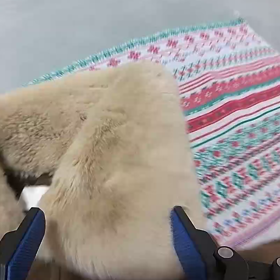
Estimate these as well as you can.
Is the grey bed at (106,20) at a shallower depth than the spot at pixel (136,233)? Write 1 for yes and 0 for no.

0

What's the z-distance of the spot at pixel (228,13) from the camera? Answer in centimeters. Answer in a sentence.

Along the camera's viewing axis, the spot at pixel (228,13) is 32.5 cm out.

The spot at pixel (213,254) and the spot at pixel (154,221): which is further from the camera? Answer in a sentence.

Between the spot at pixel (213,254) and the spot at pixel (154,221), the one lying at greater depth is the spot at pixel (154,221).

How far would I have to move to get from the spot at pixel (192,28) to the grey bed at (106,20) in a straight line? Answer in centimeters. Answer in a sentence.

The vector from the spot at pixel (192,28) to the grey bed at (106,20) has a length of 14.6 cm.

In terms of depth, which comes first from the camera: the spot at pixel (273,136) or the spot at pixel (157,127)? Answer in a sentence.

Checking the spot at pixel (273,136) against the spot at pixel (157,127), the one with less depth is the spot at pixel (157,127).

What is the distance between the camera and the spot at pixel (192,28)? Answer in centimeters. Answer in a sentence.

The distance between the lens and the spot at pixel (192,28) is 29.8 cm.

